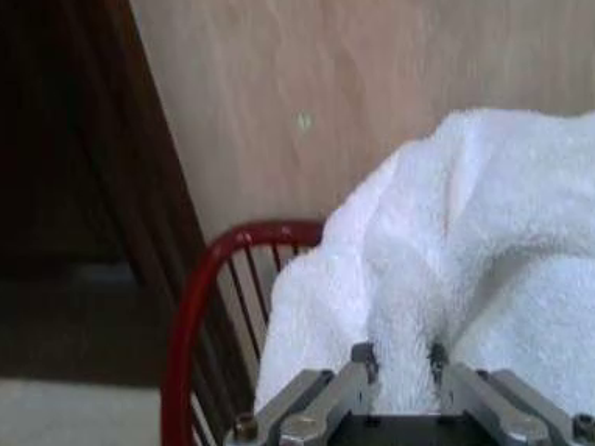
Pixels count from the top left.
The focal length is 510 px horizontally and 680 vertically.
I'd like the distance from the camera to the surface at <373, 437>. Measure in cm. 13.4 cm
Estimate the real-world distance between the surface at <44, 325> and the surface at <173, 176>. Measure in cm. 42.5 cm
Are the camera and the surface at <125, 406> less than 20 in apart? No
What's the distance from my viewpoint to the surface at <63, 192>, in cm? 59.7 cm
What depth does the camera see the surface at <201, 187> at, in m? 0.393 m
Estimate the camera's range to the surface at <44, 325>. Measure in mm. 742 mm
